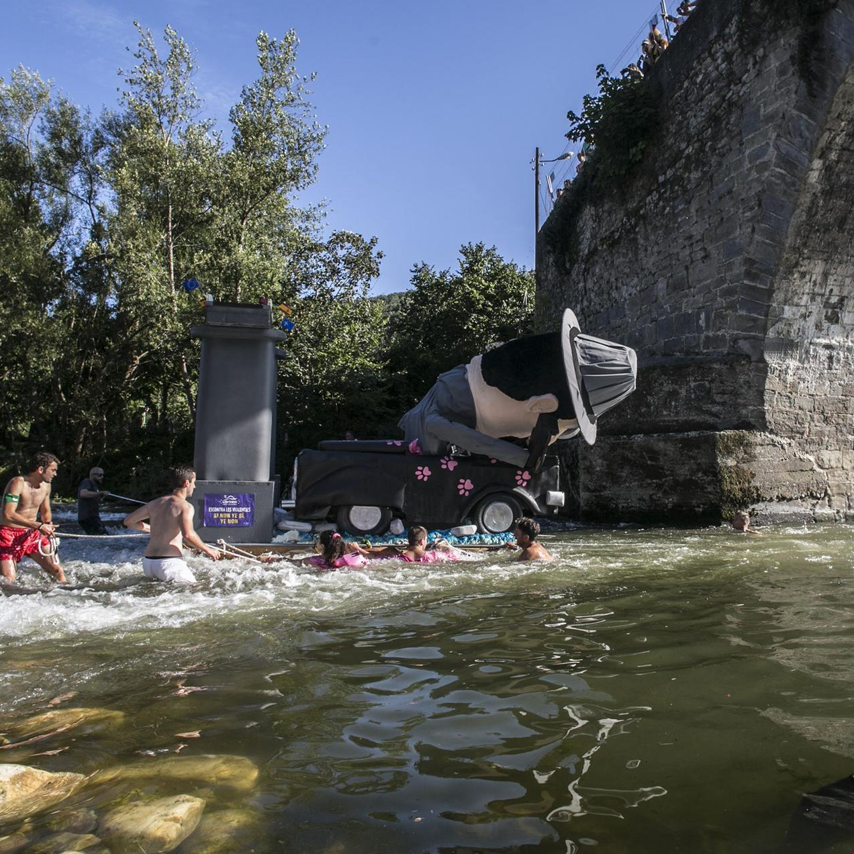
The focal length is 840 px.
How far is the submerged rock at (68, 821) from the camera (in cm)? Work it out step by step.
Edges: (46, 820), (97, 820)
True size: about 13.6 cm
Size in the image = 97 - 46 = 51 px
Depth = focal length * true size / size in the image = 840 * 13.6 / 51 = 224.0 cm
